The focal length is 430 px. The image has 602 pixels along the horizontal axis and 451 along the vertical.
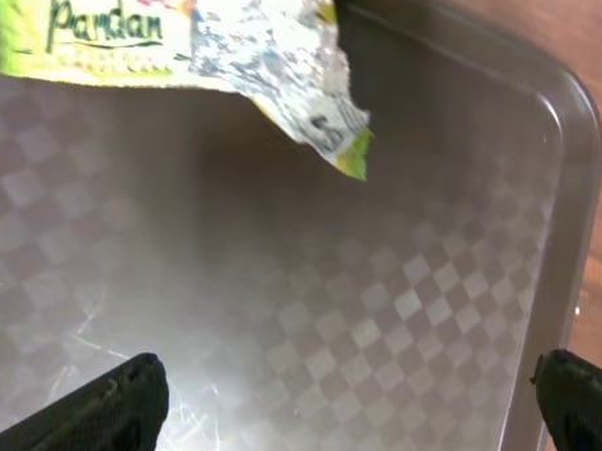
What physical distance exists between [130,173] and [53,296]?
5.5cm

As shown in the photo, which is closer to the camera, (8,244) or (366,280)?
(8,244)

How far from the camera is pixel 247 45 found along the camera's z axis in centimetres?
18.6

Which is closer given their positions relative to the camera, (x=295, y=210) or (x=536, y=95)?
(x=295, y=210)

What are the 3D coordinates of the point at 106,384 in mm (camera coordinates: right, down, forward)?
(-35, 29, 82)

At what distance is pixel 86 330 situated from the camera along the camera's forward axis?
178 millimetres

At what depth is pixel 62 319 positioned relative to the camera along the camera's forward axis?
177 millimetres

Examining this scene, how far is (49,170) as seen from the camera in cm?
17.6

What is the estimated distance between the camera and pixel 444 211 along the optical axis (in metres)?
0.21

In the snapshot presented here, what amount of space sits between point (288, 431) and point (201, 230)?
3.86 inches

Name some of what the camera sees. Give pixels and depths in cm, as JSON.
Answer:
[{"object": "brown tray", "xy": [453, 249], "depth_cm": 21.1}, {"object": "wrapper", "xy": [188, 38], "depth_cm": 17.9}]

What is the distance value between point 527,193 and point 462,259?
2.11 inches

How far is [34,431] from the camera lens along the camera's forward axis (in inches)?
2.66

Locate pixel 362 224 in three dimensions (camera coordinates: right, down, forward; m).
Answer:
(0.029, 0.000, 0.201)

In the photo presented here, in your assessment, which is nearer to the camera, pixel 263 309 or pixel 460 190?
pixel 263 309

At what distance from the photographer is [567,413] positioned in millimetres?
74

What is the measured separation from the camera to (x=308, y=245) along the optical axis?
0.644 feet
